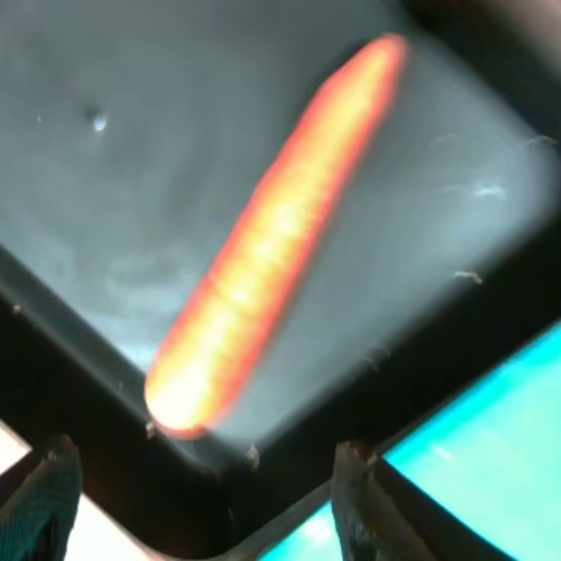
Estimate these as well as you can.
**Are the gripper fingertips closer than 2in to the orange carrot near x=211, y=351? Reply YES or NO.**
NO

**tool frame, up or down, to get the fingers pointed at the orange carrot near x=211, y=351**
It's down.

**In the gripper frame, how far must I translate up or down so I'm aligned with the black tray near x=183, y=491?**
It's 9.1cm down in the gripper's frame.

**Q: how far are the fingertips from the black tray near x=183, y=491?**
11.7cm in a straight line.

